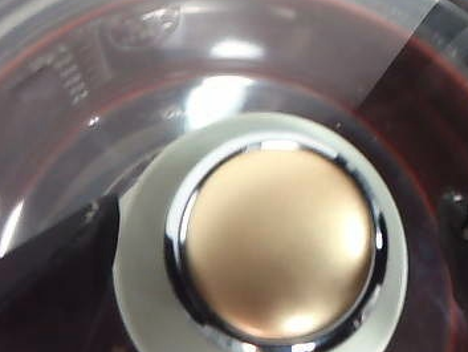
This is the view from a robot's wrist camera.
Is the gold-capped knob's pixel column index in the image higher than the lid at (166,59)'s?
yes
Dragging both straight at the camera, does the lid reach it after the gold-capped knob?
yes
Which of the gold-capped knob or the lid would a ball rolled straight from the camera at constant speed hit first, if aimed at each in turn?
the gold-capped knob
If the photo were rotated 90 degrees clockwise, which would be further left: the gold-capped knob or the lid?
the gold-capped knob
In top-left-origin pixel coordinates, would checking whether the y of the lid exceeds the y of the gold-capped knob return true?
no
